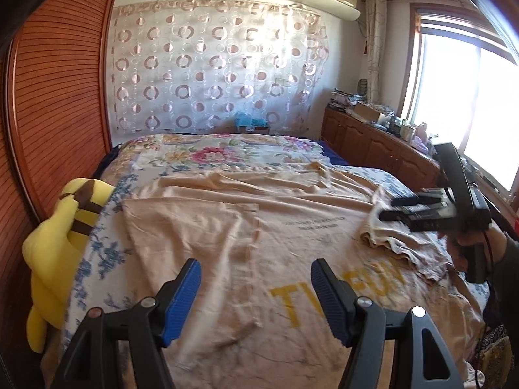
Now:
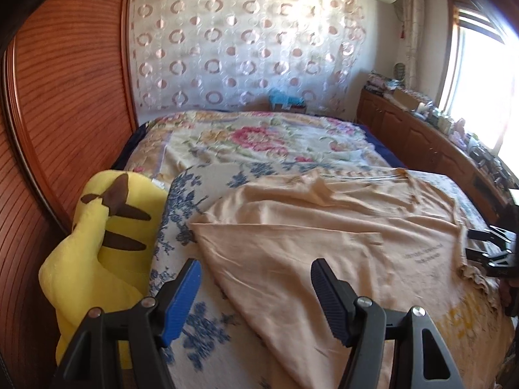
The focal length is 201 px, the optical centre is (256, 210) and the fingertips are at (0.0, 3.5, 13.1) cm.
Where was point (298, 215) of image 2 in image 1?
[191, 193]
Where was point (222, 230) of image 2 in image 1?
[136, 201]
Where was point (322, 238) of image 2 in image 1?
[202, 205]
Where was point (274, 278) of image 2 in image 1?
[157, 225]
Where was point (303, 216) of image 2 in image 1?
[195, 194]
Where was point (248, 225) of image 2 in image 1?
[152, 198]
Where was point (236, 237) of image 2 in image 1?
[143, 204]
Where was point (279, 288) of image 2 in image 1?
[158, 232]
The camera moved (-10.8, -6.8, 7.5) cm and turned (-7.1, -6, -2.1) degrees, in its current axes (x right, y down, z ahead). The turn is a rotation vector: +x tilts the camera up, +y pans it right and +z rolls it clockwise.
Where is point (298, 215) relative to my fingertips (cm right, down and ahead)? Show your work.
Same point in image 1: (191, 193)
Lens distortion: small
Without the rotation = (191, 193) rotated by (7.1, 6, 2.1) degrees = (214, 166)
Disparity in x = 214 - 298 = -84 px
Pixels from centre = 214 - 256 = -42 px
Depth = (focal length · move right - pixels from centre · move ahead) / disparity = (201 · (-10.8) - (-42) · 7.5) / (-84) = (-2170.8 - (-315)) / (-84) = -1855.8 / (-84) = 22.1 cm
Right of the camera = (x - centre x) · depth / focal length = (298 - 256) · 22.1 / 201 = 4.6 cm
Down from the camera = (y - centre y) · depth / focal length = (215 - 210) · 22.1 / 201 = 0.5 cm
Offset = (right, down, depth) - fingertips = (4.6, 0.5, 22.1) - (0.0, 3.5, 13.1) = (4.6, -3.0, 9.0) cm
Between the fingers? no
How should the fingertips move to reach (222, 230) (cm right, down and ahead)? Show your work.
Same point in image 1: (136, 201)
Lens distortion: too large to triangulate
Estimated depth ≈ 18.8 cm
Right of the camera = (x - centre x) · depth / focal length = (222 - 256) · 18.8 / 201 = -3.2 cm
Down from the camera = (y - centre y) · depth / focal length = (230 - 210) · 18.8 / 201 = 1.9 cm
Offset = (right, down, depth) - fingertips = (-3.2, 1.9, 18.8) - (0.0, 3.5, 13.1) = (-3.2, -1.6, 5.7) cm
Between the fingers? no
